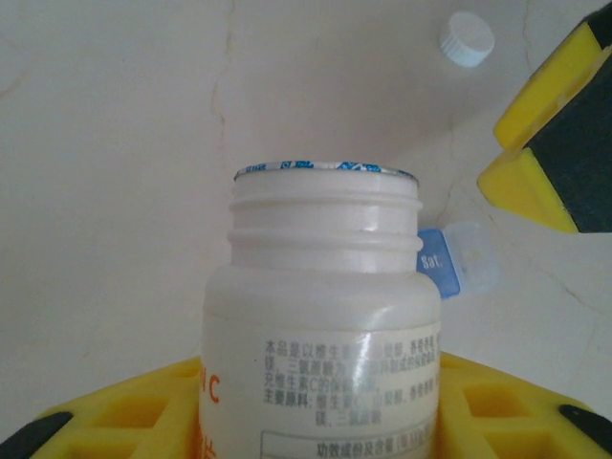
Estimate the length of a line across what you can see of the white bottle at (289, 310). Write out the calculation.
Physical size ≈ 4.2 cm
Edge pixels: (204, 309), (440, 312)
Size in the image = √((440 − 204)² + (312 − 309)²) = 236 px
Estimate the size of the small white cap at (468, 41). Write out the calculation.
Physical size ≈ 4.1 cm
Edge pixels: (444, 25), (488, 54)
Size in the image = √((488 − 444)² + (54 − 25)²) = 53 px
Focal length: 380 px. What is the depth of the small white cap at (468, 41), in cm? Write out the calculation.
Distance = focal length × physical size / size in the image = 380 × 4.1 / 53 = 29.4 cm
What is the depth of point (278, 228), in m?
0.06
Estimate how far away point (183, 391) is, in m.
0.07
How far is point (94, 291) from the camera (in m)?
0.18
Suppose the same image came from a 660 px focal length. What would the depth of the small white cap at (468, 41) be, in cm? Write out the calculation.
Distance = focal length × physical size / size in the image = 660 × 4.1 / 53 = 51.1 cm
